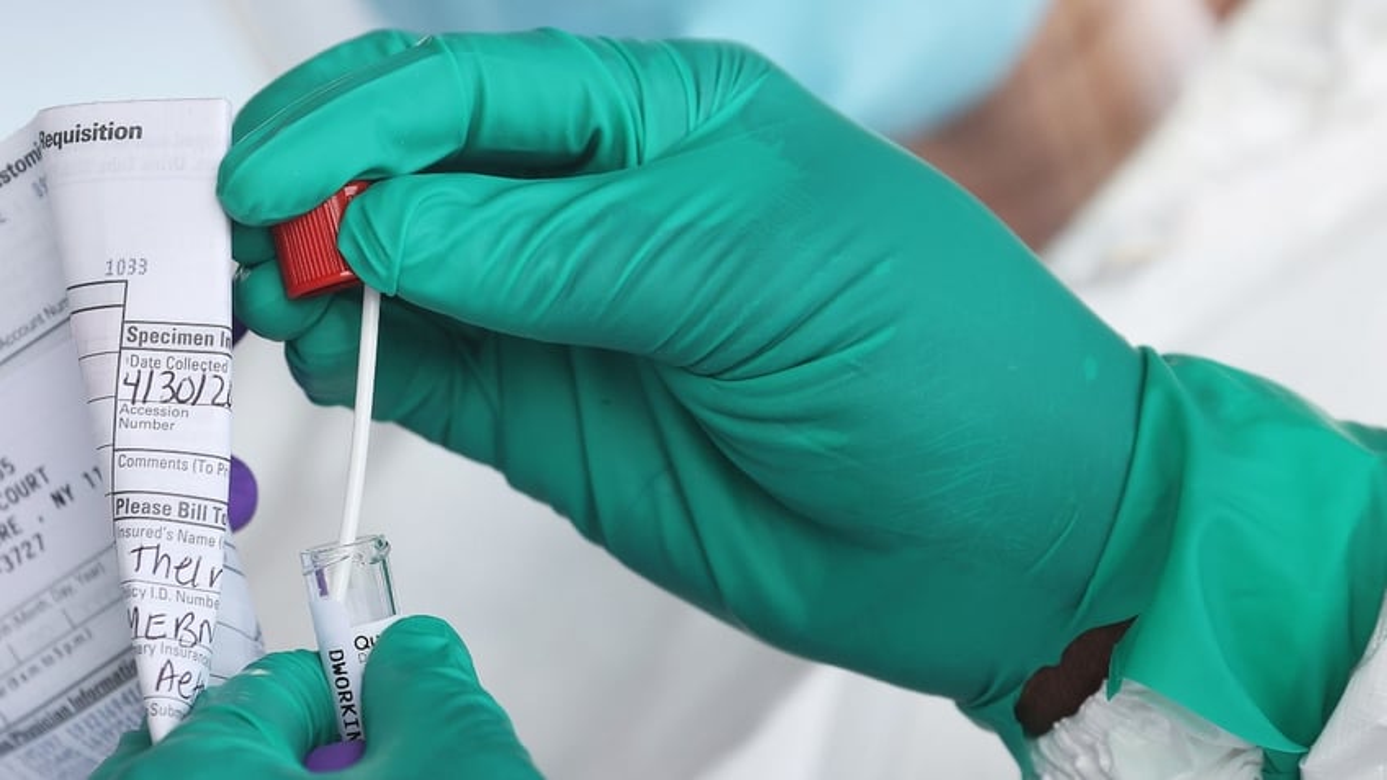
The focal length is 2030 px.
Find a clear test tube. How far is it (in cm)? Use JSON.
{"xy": [349, 617], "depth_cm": 32.7}
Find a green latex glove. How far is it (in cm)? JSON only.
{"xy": [710, 339], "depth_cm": 35.4}
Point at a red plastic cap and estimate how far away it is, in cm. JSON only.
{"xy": [316, 247], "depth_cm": 33.1}
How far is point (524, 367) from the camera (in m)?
0.391
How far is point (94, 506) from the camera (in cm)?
33.8
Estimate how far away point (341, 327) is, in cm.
35.8
